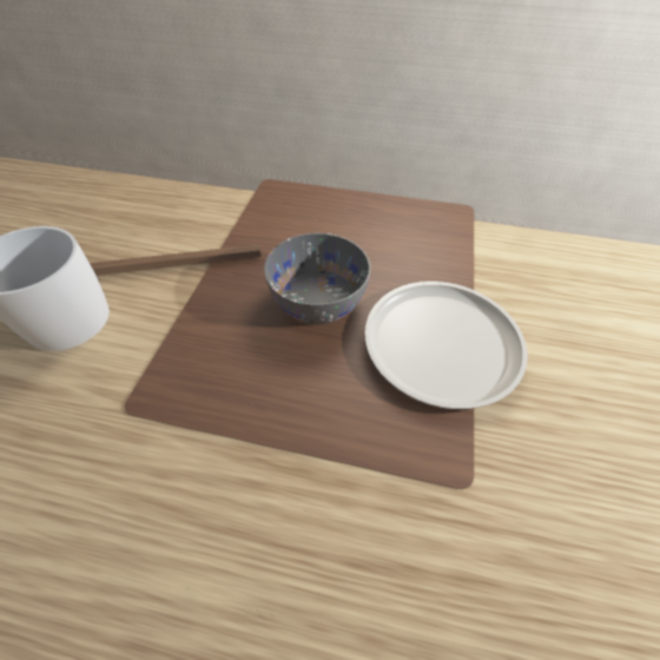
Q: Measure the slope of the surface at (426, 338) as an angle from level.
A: 0 degrees.
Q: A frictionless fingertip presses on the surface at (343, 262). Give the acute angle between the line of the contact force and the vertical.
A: 69 degrees.
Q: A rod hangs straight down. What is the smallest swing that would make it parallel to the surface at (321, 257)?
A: 21 degrees.
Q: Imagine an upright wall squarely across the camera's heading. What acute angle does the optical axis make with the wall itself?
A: 39 degrees.
